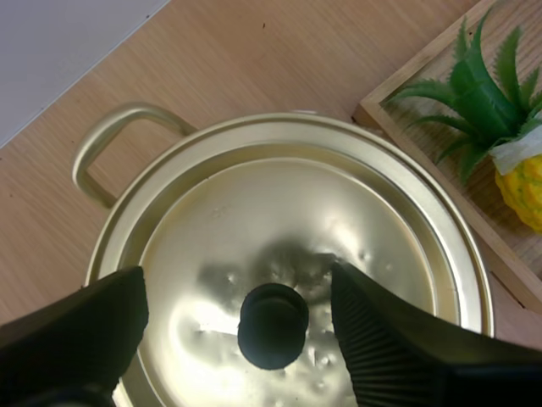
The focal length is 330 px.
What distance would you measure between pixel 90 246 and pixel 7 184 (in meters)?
0.077

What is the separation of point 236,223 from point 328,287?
4.8 centimetres

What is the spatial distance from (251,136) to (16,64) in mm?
158

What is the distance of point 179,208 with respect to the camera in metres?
0.148

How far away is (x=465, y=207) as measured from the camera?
0.602 ft

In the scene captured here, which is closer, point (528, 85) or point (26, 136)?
point (528, 85)

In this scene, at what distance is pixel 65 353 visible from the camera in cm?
7.4

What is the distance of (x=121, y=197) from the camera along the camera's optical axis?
0.144m

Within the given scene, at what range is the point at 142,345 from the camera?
14.7cm

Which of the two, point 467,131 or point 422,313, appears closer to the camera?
point 422,313

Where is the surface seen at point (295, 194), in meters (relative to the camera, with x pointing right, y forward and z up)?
(0.008, 0.145, 0.004)

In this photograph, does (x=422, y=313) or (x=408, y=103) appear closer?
(x=422, y=313)

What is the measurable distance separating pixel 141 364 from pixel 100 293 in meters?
0.074

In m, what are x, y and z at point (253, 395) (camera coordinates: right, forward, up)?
(-0.010, 0.137, -0.081)

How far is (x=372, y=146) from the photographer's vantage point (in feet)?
0.455

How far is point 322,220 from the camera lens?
5.59 inches

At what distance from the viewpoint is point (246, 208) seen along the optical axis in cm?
14.6
